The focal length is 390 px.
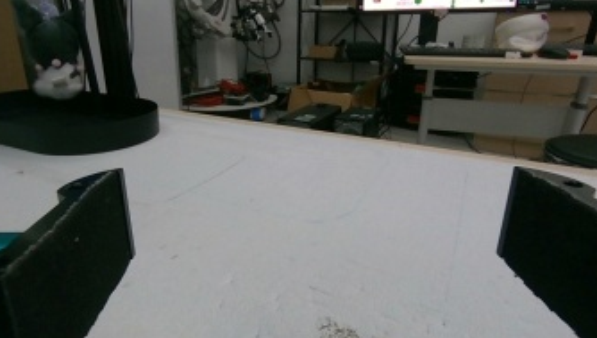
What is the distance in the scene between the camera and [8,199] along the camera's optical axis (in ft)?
0.966

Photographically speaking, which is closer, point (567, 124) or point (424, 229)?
point (424, 229)

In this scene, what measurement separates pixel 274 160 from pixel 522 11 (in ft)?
5.161

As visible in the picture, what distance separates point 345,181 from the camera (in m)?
0.343

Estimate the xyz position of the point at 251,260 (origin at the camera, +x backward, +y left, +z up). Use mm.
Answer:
(-231, 29, -54)

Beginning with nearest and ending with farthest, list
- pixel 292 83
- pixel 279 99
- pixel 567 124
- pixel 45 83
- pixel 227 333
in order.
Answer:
pixel 227 333, pixel 45 83, pixel 567 124, pixel 279 99, pixel 292 83

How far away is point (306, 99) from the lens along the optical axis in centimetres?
277.0

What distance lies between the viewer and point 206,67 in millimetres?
2659

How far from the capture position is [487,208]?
30.1cm

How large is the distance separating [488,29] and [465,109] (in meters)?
1.388

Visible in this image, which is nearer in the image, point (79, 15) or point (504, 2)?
point (79, 15)

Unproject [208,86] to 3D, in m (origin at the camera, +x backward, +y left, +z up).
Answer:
(-2.648, 0.625, 0.568)

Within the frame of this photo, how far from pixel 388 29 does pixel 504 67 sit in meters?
1.939

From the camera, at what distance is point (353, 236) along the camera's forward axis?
25.9cm

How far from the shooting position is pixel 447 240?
25.8 centimetres

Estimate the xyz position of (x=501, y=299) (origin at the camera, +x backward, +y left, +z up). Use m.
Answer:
(-0.205, -0.103, -0.067)

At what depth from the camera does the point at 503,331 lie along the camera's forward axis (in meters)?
0.184

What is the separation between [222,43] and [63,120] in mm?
2298

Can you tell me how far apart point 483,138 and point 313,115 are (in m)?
1.224

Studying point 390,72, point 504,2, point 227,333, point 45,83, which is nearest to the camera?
point 227,333

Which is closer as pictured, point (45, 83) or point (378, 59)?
point (45, 83)

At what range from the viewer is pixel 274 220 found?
274mm

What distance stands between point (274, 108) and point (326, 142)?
107.56 inches
